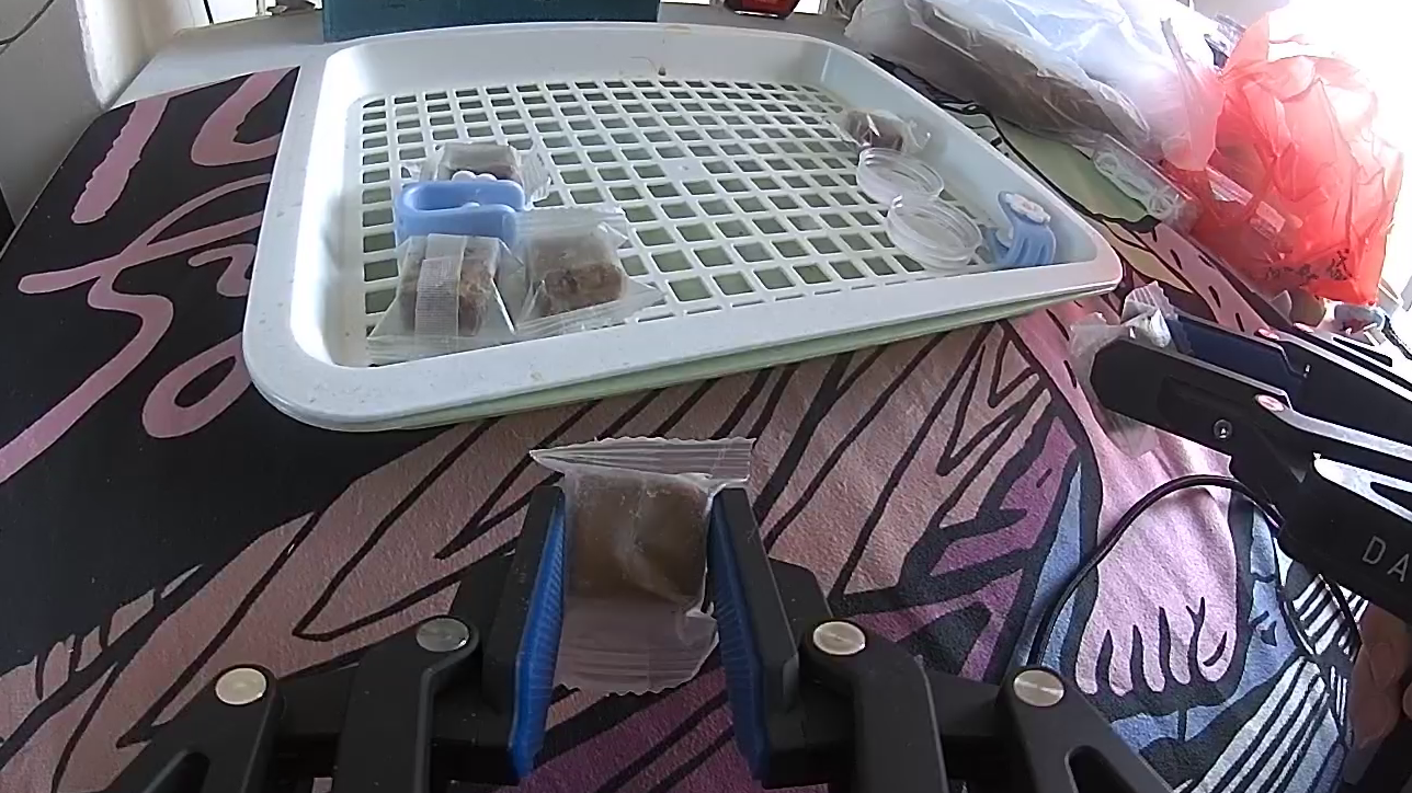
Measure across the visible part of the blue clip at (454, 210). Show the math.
Real size ~ 4.0 cm
Edges: (393, 210), (520, 211)
Size in the image = sqrt((520 - 393)**2 + (211 - 210)**2) = 127 px
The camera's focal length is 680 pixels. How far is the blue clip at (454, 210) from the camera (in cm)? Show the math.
Distance from the camera = focal length * real size / size in the image = 680 * 4.0 / 127 = 21.4 cm
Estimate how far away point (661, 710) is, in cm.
12.7
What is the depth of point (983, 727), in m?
0.062
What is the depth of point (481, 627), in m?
0.082
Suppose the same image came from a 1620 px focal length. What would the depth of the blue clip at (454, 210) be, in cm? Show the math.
Distance from the camera = focal length * real size / size in the image = 1620 * 4.0 / 127 = 51.0 cm
